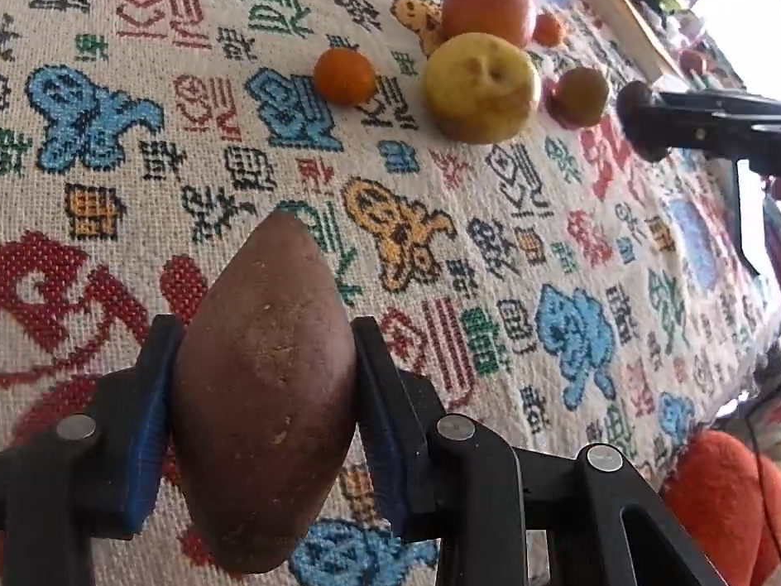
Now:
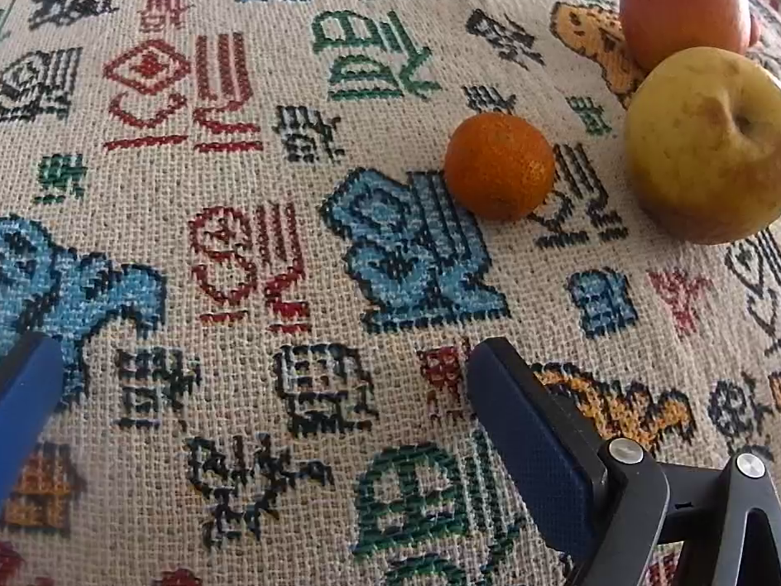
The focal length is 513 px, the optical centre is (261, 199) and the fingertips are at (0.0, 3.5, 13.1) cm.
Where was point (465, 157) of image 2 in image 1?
[326, 70]
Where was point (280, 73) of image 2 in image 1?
[219, 8]
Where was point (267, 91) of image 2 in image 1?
[212, 17]
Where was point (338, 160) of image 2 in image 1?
[253, 61]
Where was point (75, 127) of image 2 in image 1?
[96, 19]
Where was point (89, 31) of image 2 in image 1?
out of view
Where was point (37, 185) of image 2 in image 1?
[76, 50]
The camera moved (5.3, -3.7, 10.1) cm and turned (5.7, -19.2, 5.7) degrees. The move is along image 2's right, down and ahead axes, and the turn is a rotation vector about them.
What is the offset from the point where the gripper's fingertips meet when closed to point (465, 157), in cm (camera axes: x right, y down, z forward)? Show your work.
Match in image 1: (326, 70)
Lens distortion: too large to triangulate
Depth ≈ 12.7 cm
Right of the camera ≈ 5.4 cm
Down from the camera ≈ -1.1 cm
Offset = (right, down, depth) − fingertips = (5.4, -1.1, 12.7) − (0.0, 3.5, 13.1) = (5.4, -4.6, -0.4) cm
If I closed now, would that point be between the fingertips? no
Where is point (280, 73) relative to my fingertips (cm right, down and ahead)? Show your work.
Match in image 1: (219, 8)
Lens distortion: small
Without the rotation = (219, 8) rotated by (-5.7, 19.2, -5.7) degrees = (376, 57)
Shift in x = 376 − 280 = 96 px
Pixels from centre = 376 − 261 = 115 px
Depth = (focal length × move right − pixels from centre × move ahead) ÷ shift = (513 × 5.3 − 115 × 10.1) ÷ 96 = (2718.9 − 1161.5) ÷ 96 = 1557.4 ÷ 96 = 16.2 cm
Right of the camera = (x − centre x) × depth ÷ focal length = (280 − 261) × 16.2 ÷ 513 = 0.6 cm
Down from the camera = (y − centre y) × depth ÷ focal length = (73 − 199) × 16.2 ÷ 513 = -4.0 cm
Offset = (right, down, depth) − fingertips = (0.6, -4.0, 16.2) − (0.0, 3.5, 13.1) = (0.6, -7.5, 3.1) cm
If I closed now, would that point be between the fingertips? no
